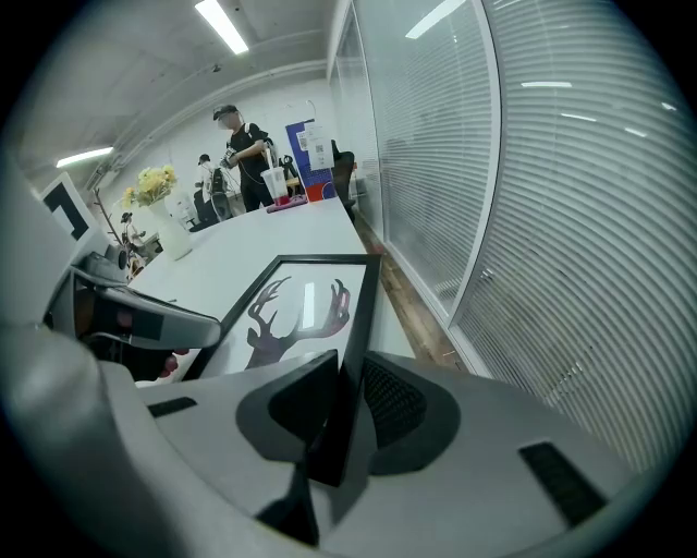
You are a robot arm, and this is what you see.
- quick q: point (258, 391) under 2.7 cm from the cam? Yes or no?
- no
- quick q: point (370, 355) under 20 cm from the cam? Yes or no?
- yes
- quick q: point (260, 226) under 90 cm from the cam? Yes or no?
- yes
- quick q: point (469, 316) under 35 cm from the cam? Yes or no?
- no
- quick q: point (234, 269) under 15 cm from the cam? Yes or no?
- no
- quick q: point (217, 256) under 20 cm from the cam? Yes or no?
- no
